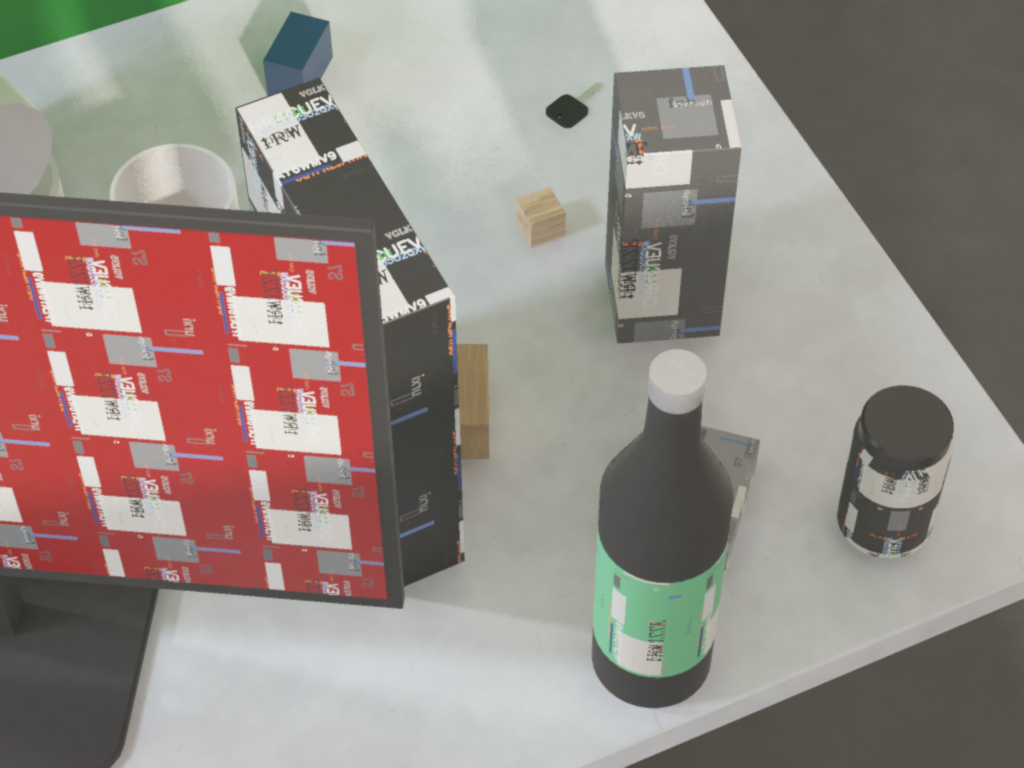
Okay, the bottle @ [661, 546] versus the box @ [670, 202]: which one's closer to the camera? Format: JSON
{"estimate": "bottle"}
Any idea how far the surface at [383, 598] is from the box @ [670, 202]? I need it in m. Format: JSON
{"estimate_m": 0.33}
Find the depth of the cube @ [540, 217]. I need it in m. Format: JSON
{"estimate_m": 1.62}
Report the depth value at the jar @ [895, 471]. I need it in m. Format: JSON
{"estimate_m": 1.40}
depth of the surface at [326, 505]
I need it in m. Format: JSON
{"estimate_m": 1.26}
